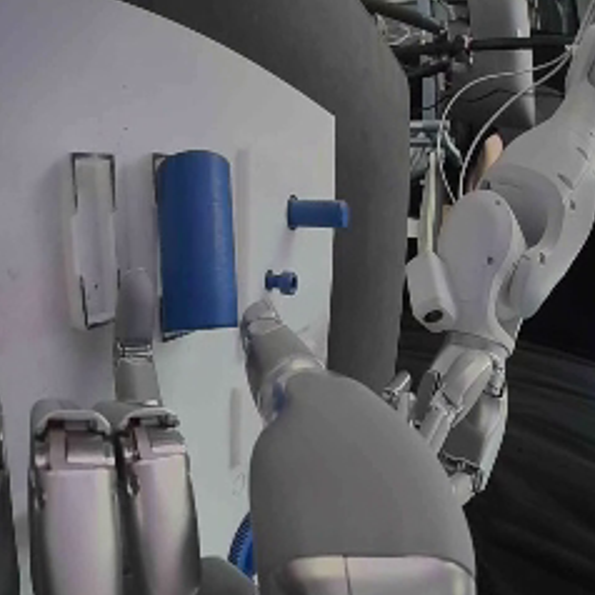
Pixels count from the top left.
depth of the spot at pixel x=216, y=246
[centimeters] approximately 12.9 centimeters
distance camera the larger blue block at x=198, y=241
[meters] approximately 0.125 meters
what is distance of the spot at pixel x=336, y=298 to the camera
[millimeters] approximately 372 millimeters
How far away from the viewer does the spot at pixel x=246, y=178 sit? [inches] approximately 8.1 inches
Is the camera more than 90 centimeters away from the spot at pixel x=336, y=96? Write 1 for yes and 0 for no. 0
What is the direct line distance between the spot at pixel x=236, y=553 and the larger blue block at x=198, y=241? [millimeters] approximately 213 millimeters
